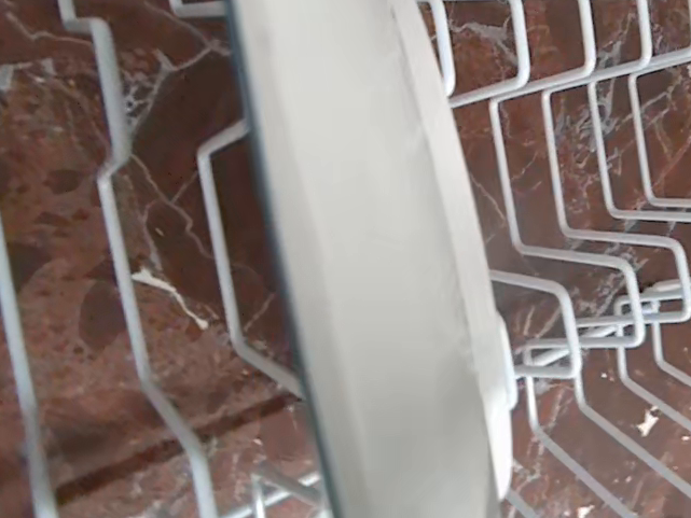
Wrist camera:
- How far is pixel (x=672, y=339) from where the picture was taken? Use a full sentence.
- In camera coordinates, pixel (x=672, y=339) has a depth of 13.3 in.
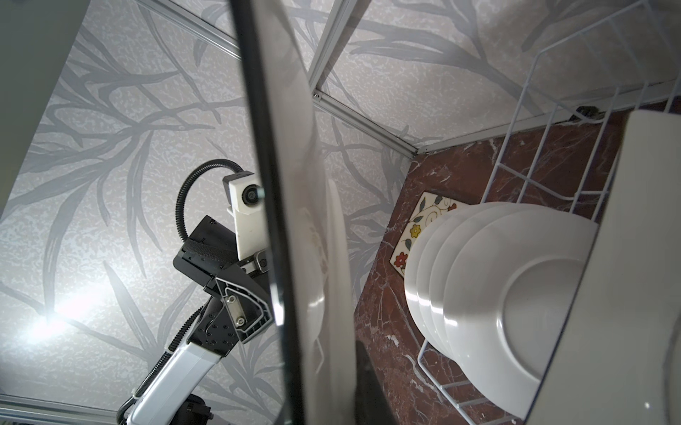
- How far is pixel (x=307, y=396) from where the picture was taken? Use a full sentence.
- In camera coordinates, pixel (x=307, y=396) has a depth of 2.6 in.
